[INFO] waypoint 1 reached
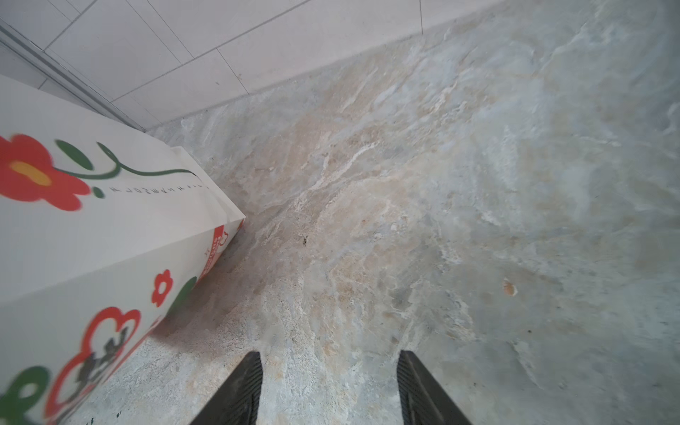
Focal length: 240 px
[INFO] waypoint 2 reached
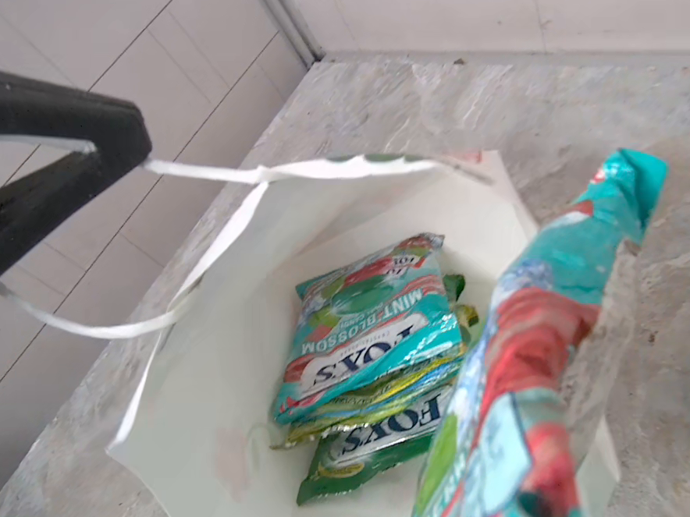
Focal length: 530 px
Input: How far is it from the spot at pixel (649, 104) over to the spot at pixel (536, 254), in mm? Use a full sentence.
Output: A straight line from the spot at pixel (649, 104) to the spot at pixel (536, 254) would be 474 millimeters long.
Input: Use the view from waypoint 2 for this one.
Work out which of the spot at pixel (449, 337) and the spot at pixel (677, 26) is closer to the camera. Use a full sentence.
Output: Comparing how far the spot at pixel (449, 337) and the spot at pixel (677, 26) are from the camera, the nearer is the spot at pixel (449, 337).
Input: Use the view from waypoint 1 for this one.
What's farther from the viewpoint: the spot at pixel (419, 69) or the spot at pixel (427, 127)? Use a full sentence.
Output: Of the pair the spot at pixel (419, 69) and the spot at pixel (427, 127), the one farther out is the spot at pixel (419, 69).
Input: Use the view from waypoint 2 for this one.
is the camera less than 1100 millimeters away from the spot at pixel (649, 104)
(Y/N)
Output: Y.
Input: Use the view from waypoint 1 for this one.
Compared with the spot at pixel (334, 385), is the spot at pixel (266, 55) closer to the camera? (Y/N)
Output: N.
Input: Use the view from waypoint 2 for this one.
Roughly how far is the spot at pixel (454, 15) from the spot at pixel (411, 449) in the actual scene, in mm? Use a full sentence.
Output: The spot at pixel (411, 449) lies at a distance from the spot at pixel (454, 15) of about 525 millimeters.
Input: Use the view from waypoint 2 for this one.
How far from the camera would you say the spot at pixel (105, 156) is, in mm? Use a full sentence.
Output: Relative to the camera, the spot at pixel (105, 156) sits at a depth of 187 millimeters.
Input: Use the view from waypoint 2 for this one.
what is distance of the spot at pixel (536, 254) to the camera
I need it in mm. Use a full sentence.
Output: The camera depth at the spot at pixel (536, 254) is 89 millimeters.
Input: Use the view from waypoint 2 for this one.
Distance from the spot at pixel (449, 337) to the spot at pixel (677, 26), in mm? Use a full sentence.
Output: The distance of the spot at pixel (677, 26) from the spot at pixel (449, 337) is about 405 millimeters.
